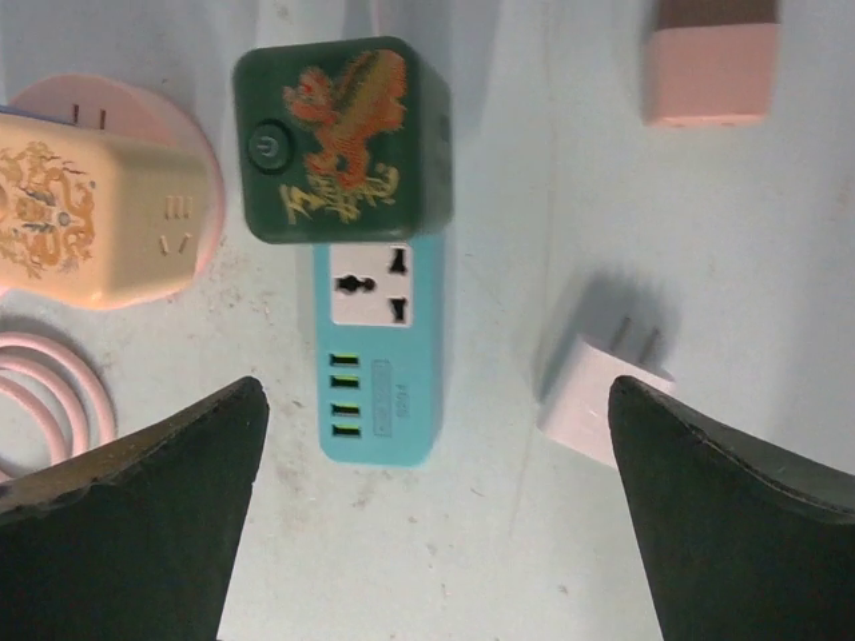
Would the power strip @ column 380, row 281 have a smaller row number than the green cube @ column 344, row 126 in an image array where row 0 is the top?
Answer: no
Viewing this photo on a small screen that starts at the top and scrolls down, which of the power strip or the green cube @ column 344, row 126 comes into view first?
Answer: the green cube
